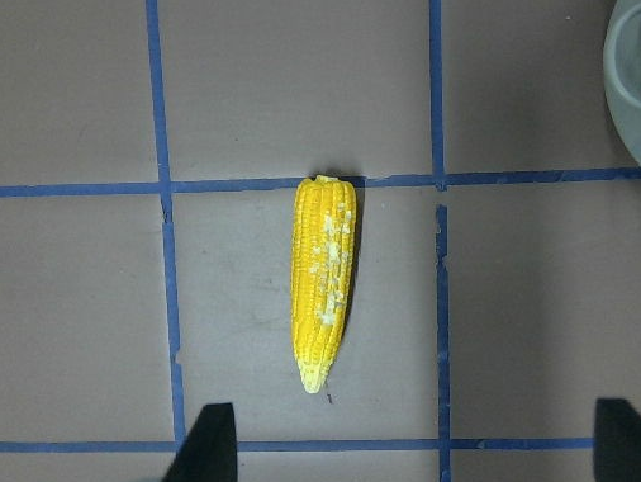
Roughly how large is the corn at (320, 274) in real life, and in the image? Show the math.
Physical size ~ 18.2 cm
Endpoints: (313, 392), (327, 176)
Size in the image = sqrt((327 - 313)**2 + (392 - 176)**2) = 216 px
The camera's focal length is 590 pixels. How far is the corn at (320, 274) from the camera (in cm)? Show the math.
Depth = focal length * physical size / size in the image = 590 * 18.2 / 216 = 49.7 cm
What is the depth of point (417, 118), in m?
0.498
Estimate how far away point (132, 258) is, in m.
0.518
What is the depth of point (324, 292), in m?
0.470
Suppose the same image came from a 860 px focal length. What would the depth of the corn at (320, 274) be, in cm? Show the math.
Depth = focal length * physical size / size in the image = 860 * 18.2 / 216 = 72.5 cm
